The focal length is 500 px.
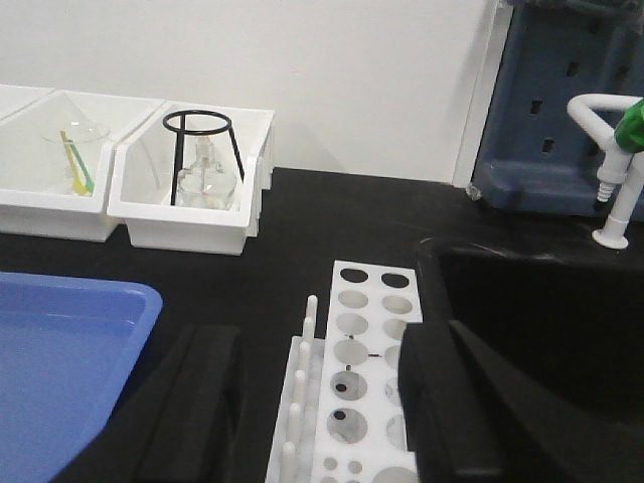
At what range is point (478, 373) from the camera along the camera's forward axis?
3.54 inches

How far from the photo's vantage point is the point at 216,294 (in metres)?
0.52

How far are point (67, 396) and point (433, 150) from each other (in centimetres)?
60.1

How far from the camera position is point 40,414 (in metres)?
0.38

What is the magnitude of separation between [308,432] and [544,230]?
0.47 m

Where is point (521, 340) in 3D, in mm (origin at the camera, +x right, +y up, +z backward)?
(272, -150, -690)

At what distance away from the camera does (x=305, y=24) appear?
706 millimetres

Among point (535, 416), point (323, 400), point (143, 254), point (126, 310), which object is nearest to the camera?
point (535, 416)

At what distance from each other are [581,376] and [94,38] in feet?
2.79

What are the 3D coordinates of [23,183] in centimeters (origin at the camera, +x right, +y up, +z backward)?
(-36.9, 5.9, -62.1)

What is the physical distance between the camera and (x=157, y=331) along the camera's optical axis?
47.2 cm

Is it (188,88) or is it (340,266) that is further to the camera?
(188,88)

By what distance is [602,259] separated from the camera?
0.64 meters

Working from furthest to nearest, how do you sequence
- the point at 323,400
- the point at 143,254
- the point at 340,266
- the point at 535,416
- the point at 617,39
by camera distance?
1. the point at 617,39
2. the point at 143,254
3. the point at 340,266
4. the point at 323,400
5. the point at 535,416

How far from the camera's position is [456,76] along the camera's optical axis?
731mm

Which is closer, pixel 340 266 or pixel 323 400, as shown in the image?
pixel 323 400

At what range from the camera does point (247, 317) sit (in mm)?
498

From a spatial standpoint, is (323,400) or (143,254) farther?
(143,254)

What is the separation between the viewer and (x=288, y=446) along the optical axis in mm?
308

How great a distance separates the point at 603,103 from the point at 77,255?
0.62 meters

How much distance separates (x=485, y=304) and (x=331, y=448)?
0.45m

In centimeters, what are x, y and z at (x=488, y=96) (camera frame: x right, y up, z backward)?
(24.2, 19.7, -73.1)

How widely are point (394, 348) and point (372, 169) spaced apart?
1.669ft
